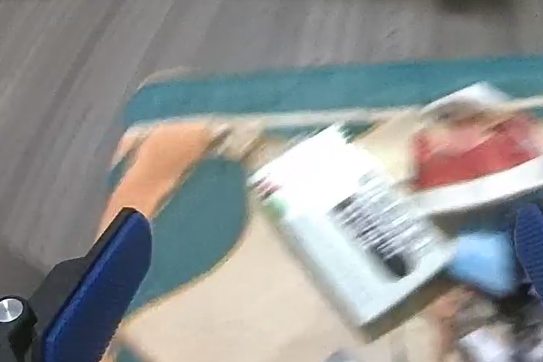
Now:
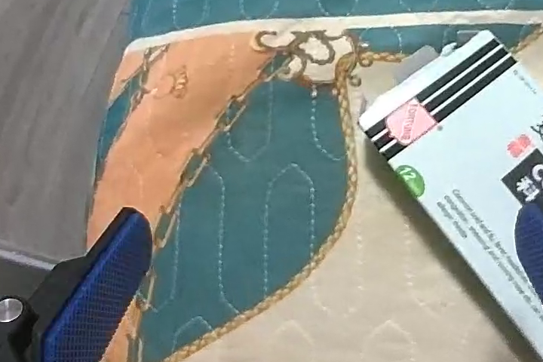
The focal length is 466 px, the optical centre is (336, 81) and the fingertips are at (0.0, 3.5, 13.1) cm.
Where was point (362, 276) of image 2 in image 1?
[252, 268]
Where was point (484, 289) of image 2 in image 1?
[327, 278]
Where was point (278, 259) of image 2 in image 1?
[204, 257]
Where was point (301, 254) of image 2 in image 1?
[218, 254]
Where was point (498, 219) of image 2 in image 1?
[327, 232]
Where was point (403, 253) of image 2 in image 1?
[277, 255]
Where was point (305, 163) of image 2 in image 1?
[224, 203]
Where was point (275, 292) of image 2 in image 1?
[201, 275]
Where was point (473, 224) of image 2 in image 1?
[322, 240]
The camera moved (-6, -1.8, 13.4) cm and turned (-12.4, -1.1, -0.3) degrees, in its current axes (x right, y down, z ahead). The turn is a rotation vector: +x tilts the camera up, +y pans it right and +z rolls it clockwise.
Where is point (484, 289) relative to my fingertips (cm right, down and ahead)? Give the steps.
Same point in image 1: (327, 278)
Lens distortion: too large to triangulate
Depth ≈ 16.3 cm
Right of the camera ≈ 5.8 cm
Down from the camera ≈ 8.2 cm
Offset = (right, down, depth) - fingertips = (5.8, 8.2, 16.3) - (0.0, 3.5, 13.1) = (5.8, 4.7, 3.2) cm
If I closed now, would that point be between the fingertips? no
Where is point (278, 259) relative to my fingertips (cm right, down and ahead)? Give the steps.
Same point in image 1: (204, 257)
Lens distortion: too large to triangulate
Depth ≈ 17.4 cm
Right of the camera ≈ -2.3 cm
Down from the camera ≈ 7.0 cm
Offset = (right, down, depth) - fingertips = (-2.3, 7.0, 17.4) - (0.0, 3.5, 13.1) = (-2.3, 3.5, 4.3) cm
If I closed now, would that point be between the fingertips? no
